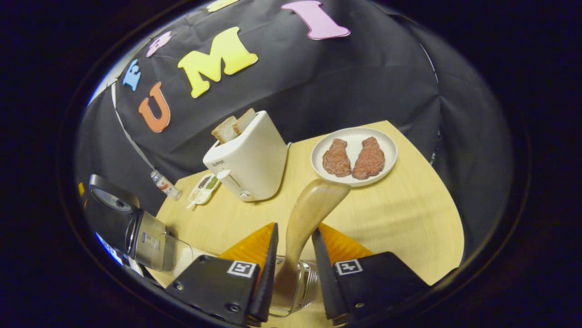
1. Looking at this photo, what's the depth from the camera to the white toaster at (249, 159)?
Somewhere near 27.2 centimetres.
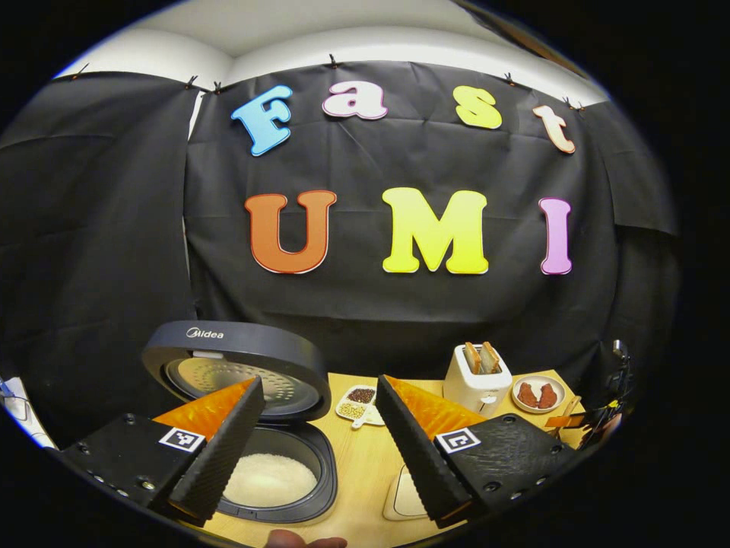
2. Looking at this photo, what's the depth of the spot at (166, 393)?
Somewhere near 57.7 centimetres.
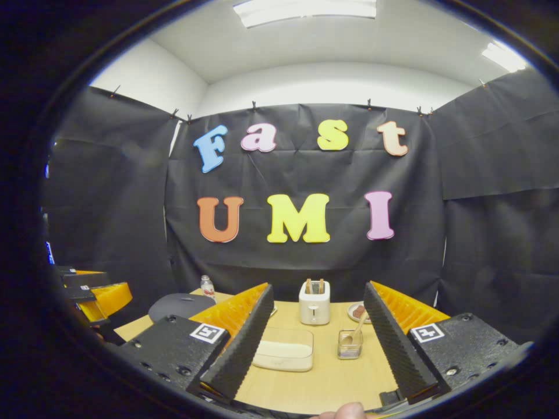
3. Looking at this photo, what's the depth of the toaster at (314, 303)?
Somewhere near 64.0 centimetres.
